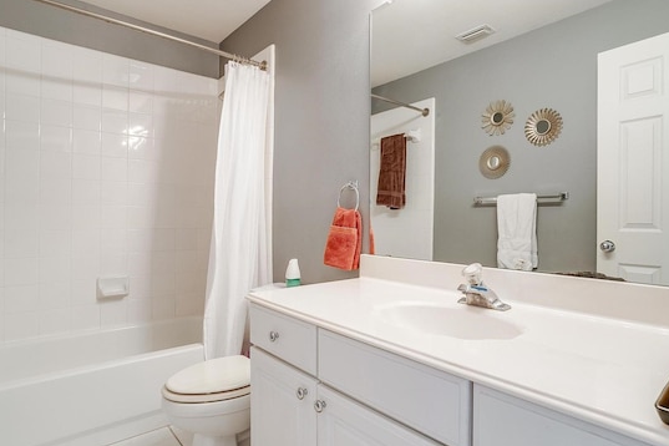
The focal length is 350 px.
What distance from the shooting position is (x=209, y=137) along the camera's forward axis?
107 inches

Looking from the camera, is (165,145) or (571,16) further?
(165,145)

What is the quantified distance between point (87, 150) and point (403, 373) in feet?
7.80

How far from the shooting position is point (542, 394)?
1.68ft

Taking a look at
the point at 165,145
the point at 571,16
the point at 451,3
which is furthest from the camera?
the point at 165,145

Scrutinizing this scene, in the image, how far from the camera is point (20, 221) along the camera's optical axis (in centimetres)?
203

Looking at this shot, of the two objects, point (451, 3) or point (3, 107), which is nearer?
point (451, 3)

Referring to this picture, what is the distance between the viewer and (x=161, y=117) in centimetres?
249

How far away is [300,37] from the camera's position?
74.5 inches

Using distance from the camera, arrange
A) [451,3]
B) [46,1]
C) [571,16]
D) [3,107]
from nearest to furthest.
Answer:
[571,16]
[451,3]
[46,1]
[3,107]

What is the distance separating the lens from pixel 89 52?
2228 mm

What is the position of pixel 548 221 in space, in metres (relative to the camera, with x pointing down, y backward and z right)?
(-0.01, -1.01, 0.63)

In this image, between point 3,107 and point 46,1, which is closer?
point 46,1

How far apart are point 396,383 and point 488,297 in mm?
435

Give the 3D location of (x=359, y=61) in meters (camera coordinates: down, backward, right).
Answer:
(-0.72, -1.56, 0.11)

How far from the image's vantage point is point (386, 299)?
1.14 metres

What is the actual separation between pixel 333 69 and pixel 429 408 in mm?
1520

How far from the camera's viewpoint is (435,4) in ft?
4.27

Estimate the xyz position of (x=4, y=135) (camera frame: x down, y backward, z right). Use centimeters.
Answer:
(-48, -198, -182)

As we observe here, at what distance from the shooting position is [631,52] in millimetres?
860

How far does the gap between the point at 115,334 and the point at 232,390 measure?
1.35 metres

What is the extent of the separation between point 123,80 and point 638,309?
112 inches

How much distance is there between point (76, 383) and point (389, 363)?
1.61 meters
